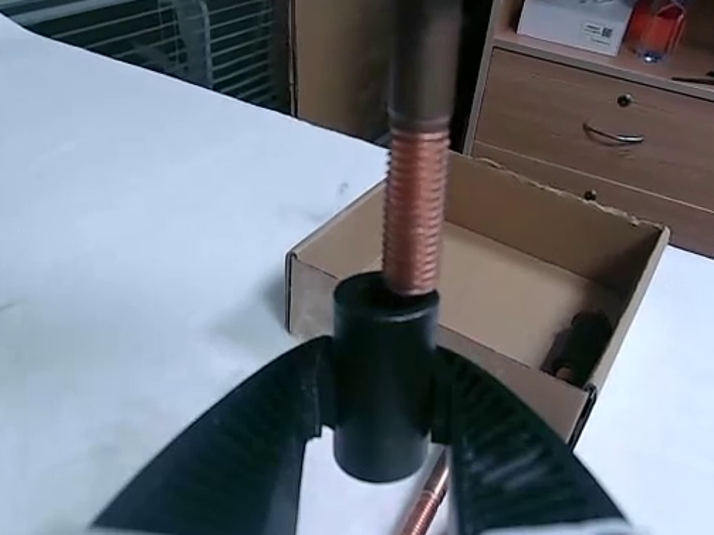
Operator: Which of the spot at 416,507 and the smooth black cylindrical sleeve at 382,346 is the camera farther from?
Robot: The spot at 416,507
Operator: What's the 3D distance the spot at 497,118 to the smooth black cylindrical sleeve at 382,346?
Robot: 1146 mm
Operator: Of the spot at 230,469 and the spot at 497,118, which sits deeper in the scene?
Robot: The spot at 497,118
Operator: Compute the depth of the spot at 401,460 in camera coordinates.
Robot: 133 mm
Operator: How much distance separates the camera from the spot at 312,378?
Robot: 124 mm
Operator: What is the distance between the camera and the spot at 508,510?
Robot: 86 mm
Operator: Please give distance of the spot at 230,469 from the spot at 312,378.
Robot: 30 mm
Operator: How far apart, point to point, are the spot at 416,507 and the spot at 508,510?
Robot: 177 mm
